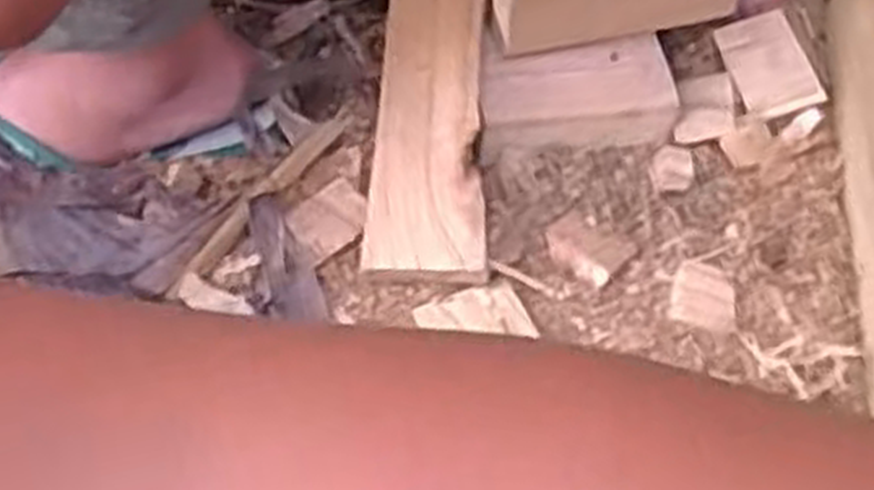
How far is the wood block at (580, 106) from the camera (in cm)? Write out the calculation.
Endpoints: (480, 101), (678, 96)
Physical size ~ 12.8 cm
Size in the image = sqrt((678 - 480)**2 + (101 - 96)**2) = 198 px
Focal length ~ 1170 px
Depth = focal length * physical size / size in the image = 1170 * 12.8 / 198 = 75.6 cm
